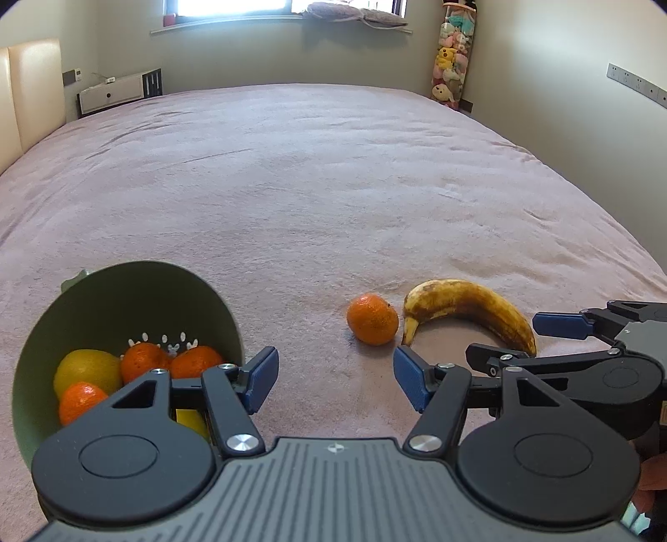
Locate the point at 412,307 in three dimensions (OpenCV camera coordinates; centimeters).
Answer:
(7.3, 2.7, 28.7)

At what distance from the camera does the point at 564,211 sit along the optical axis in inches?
21.90

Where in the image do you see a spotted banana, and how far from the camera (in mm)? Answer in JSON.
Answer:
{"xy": [471, 304], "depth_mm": 289}

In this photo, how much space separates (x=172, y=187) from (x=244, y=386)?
0.491 meters

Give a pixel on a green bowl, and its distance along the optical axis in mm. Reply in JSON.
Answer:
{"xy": [200, 292], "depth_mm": 213}

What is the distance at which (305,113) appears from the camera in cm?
84.1

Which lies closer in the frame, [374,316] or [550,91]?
[374,316]

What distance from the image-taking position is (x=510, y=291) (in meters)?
0.340

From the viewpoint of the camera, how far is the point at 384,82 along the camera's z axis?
2.053 metres

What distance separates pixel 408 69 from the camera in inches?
79.24

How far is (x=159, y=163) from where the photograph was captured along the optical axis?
1.806 feet

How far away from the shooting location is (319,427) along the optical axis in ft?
0.723

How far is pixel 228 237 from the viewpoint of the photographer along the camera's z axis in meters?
0.377

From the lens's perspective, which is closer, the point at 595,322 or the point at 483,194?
the point at 595,322

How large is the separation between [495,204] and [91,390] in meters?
0.617

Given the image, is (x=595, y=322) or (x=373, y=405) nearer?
(x=595, y=322)

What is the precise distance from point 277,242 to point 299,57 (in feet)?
6.830

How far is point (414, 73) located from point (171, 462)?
2.697 m

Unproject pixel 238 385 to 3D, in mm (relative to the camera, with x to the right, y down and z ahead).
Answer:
(-34, 37, 101)

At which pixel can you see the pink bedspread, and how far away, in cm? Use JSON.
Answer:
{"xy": [317, 175], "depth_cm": 52.1}
